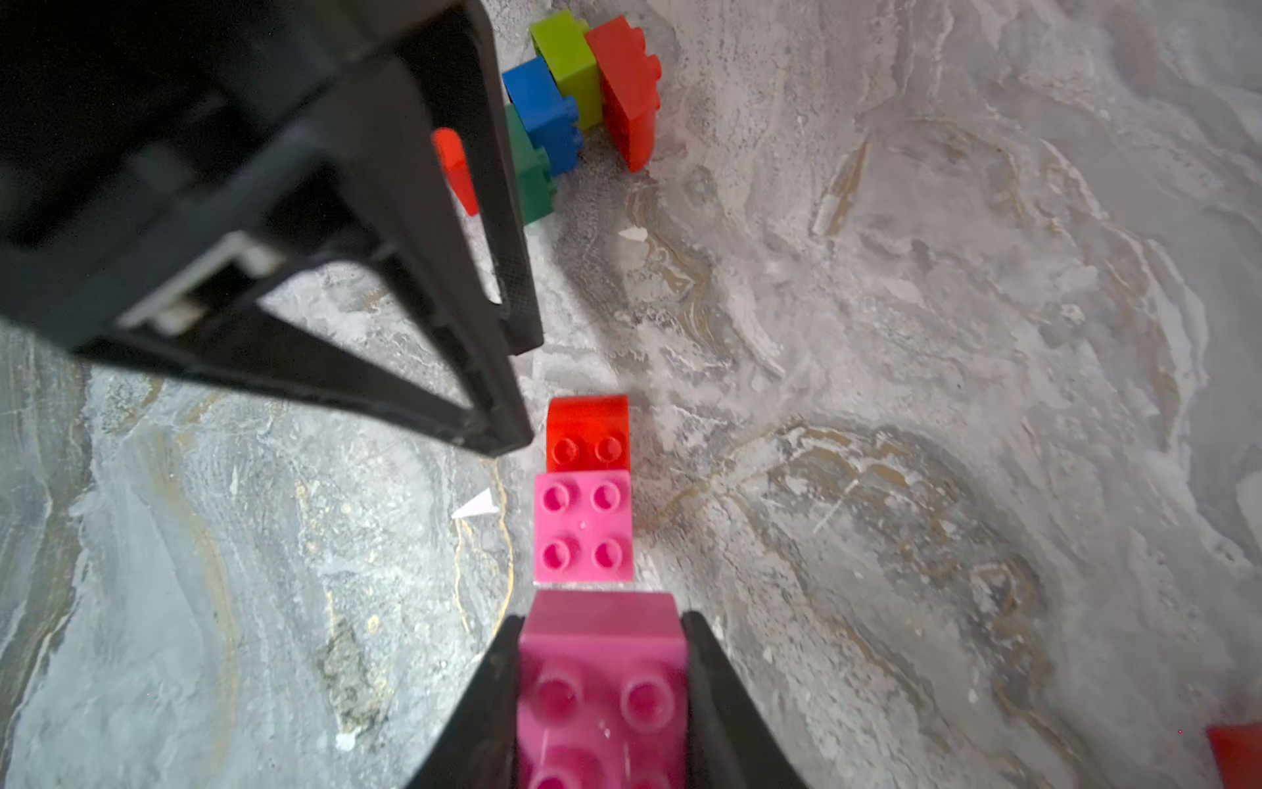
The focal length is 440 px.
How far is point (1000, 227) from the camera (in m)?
0.190
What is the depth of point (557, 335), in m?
0.197
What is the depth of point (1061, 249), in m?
0.185
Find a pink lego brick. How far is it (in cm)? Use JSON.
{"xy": [580, 500], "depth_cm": 14.0}
